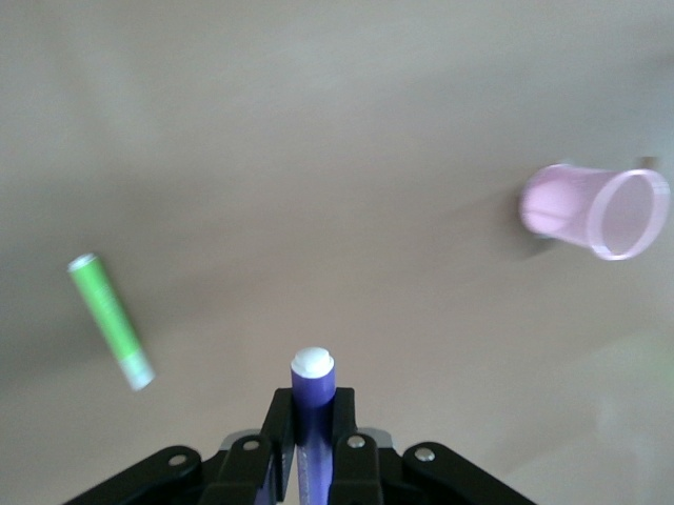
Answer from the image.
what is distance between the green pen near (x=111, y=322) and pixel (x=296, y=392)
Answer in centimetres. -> approximately 28.6 cm
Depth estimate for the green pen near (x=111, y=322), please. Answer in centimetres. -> approximately 36.1 cm
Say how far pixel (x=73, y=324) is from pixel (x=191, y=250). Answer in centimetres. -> approximately 12.1 cm
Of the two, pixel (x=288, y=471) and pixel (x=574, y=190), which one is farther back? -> pixel (x=574, y=190)
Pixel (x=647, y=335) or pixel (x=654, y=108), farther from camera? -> pixel (x=647, y=335)
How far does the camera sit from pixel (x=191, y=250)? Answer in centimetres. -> approximately 37.0 cm
